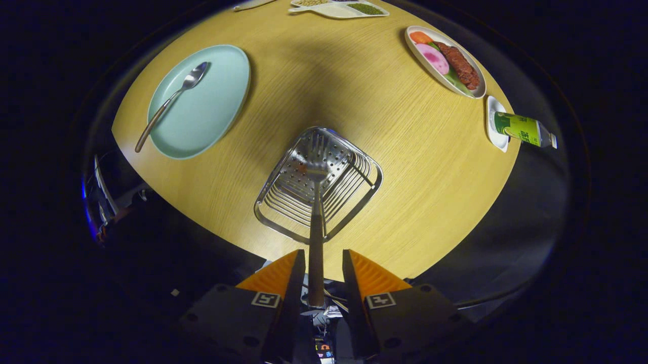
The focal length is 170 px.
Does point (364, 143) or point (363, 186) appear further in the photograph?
point (363, 186)

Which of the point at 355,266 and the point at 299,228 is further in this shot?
the point at 299,228

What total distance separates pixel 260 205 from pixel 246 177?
54 millimetres

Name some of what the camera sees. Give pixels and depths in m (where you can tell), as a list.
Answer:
- fork (317,243)
- wire cutlery holder (364,175)
- green-labelled bottle (524,129)
- round table (405,167): 0.230 m
- light-green plate (212,111): 0.170 m
- divided white tray (339,8)

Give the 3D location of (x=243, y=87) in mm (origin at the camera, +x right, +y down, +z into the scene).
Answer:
(-113, -155, 158)

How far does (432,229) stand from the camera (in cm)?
29.2

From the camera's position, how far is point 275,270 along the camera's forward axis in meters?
0.102

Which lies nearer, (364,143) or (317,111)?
(317,111)

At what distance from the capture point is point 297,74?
0.551ft

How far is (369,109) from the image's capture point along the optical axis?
19.5 cm

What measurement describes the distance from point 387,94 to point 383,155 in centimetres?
10.4

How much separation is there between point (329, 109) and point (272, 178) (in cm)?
13.0

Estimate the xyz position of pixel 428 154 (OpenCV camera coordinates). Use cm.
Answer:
(15.7, -6.1, 22.4)

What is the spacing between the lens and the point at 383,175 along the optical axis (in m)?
0.233

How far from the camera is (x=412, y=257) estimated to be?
324mm

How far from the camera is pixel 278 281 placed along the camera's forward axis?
0.087 metres

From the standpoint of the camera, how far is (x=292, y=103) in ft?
0.611

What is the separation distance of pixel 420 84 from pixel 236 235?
43.2cm
